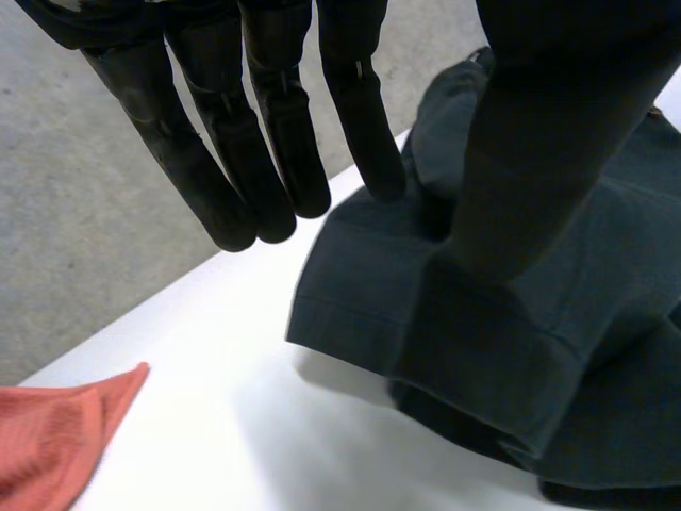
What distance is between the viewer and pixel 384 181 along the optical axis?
0.510 ft

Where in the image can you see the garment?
(575, 352)

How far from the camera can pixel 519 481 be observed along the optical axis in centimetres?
20.9

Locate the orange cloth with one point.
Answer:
[48,437]

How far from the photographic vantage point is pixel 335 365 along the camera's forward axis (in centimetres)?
32.9

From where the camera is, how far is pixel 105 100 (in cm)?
56.5
